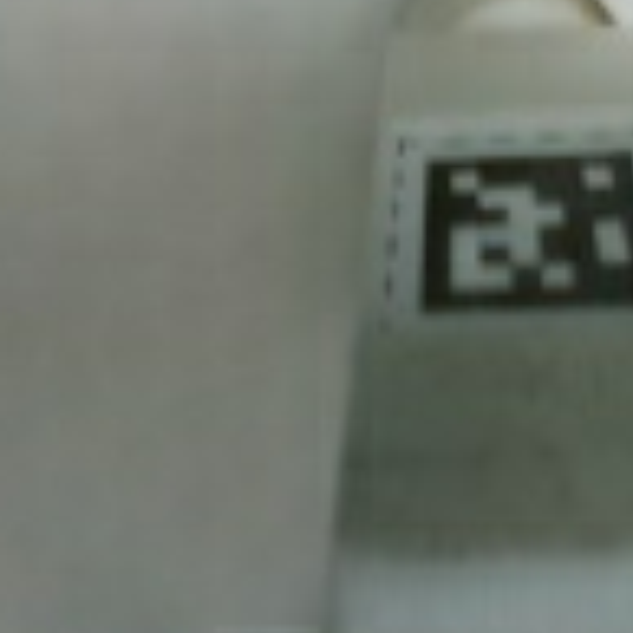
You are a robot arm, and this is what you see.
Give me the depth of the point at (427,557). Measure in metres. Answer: The depth is 0.063 m.
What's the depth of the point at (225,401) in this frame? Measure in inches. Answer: The point at (225,401) sits about 6.4 in away.
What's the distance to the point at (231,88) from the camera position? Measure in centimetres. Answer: 15.1 cm, roughly.
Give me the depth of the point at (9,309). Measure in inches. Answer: Close to 6.4 in.
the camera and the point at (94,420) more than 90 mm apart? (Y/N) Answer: Y.
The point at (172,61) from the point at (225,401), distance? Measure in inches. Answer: Straight line: 1.2 in.
